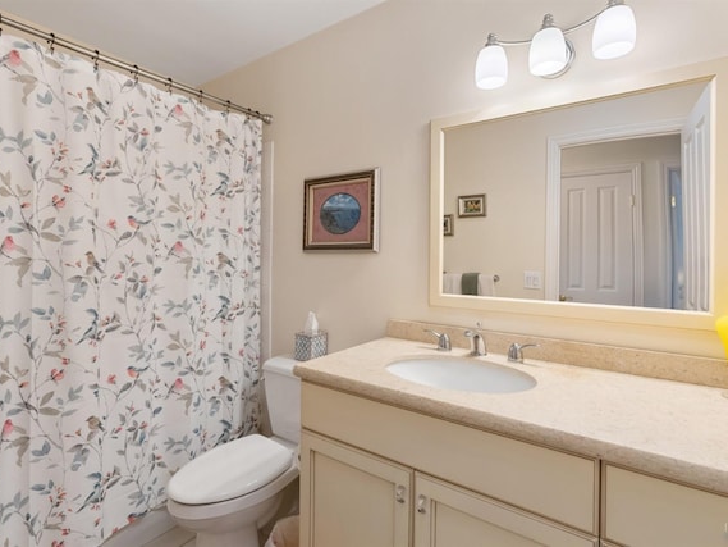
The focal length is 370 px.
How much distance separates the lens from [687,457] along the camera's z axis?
64 centimetres

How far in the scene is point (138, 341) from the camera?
4.96ft

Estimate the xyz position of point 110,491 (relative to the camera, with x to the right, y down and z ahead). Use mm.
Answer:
(-985, 846, 1441)

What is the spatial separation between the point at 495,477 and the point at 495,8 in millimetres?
1495

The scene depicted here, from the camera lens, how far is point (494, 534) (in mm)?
834

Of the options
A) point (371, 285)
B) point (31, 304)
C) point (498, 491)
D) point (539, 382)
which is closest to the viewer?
point (498, 491)

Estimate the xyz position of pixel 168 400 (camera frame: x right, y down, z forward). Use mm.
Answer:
(-857, 555, 1625)

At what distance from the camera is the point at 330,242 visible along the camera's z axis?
1.80 metres

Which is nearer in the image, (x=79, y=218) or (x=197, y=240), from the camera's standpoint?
(x=79, y=218)

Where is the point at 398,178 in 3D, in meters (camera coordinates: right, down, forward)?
(0.15, -0.40, 1.59)

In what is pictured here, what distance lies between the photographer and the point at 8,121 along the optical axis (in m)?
1.19

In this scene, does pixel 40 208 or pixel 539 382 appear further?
pixel 40 208

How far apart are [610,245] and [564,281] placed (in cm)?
17

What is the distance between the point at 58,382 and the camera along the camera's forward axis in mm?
1300

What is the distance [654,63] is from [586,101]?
0.18 metres

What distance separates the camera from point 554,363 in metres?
1.22

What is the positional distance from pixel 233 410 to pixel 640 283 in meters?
1.79

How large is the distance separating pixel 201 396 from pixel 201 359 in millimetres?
176

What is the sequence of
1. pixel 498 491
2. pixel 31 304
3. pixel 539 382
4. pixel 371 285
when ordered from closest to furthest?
1. pixel 498 491
2. pixel 539 382
3. pixel 31 304
4. pixel 371 285

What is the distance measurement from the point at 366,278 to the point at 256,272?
26.7 inches

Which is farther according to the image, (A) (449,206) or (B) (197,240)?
(B) (197,240)

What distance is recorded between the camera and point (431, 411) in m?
0.90

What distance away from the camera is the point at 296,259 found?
1957mm
